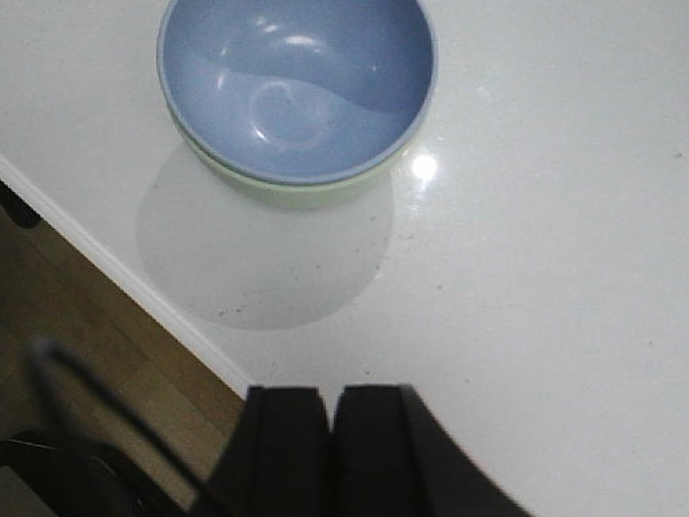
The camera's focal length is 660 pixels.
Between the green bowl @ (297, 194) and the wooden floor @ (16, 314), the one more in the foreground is the green bowl.
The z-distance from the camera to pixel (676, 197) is 38.4 cm.
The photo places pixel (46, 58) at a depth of 39.7 cm.
